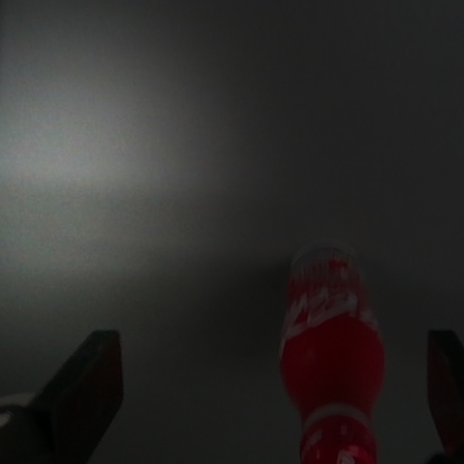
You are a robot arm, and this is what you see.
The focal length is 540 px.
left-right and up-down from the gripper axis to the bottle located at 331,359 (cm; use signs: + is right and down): (2.2, 4.2)
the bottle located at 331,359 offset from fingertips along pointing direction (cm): 6.9
